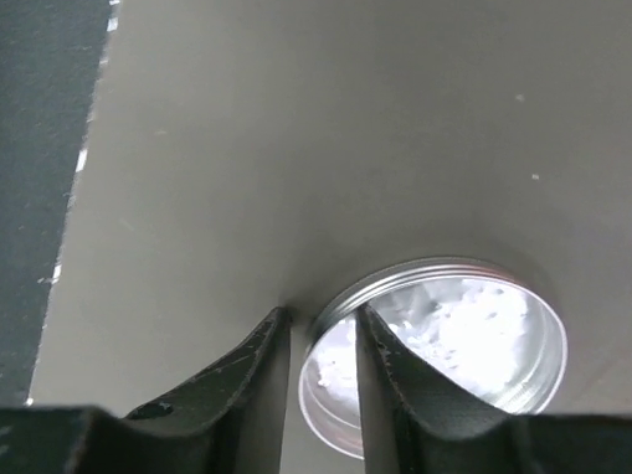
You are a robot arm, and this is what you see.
Is pixel (389, 164) or pixel (623, 359) the nearer one?
Pixel (389, 164).
Determine whether pixel (293, 421) is located at a distance greater than 7.4 centimetres from the camera. Answer yes or no.
Yes.
the camera and the round silver lid near (472, 349) more than 10 centimetres apart? Answer yes or no.
Yes.
Is pixel (350, 27) at less than 20 centimetres from the camera? Answer yes or no.
Yes.
When you look at this picture and think about how far things are from the camera, which would you say is nearer, pixel (323, 401) or pixel (273, 158)?
Pixel (273, 158).
At what distance from the camera does pixel (242, 199) appear? Round it.
13 centimetres.
